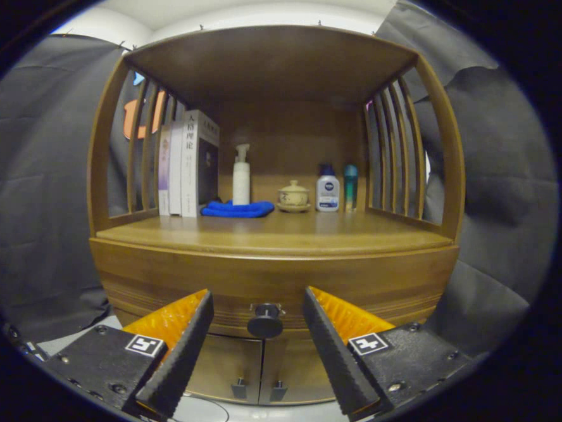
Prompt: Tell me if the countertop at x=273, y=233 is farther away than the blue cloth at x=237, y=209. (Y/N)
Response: N

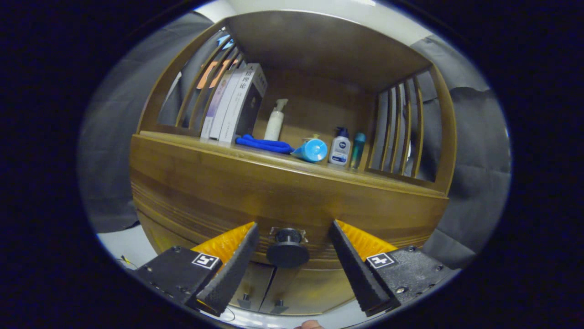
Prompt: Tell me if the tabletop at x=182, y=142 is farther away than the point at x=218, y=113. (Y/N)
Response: N

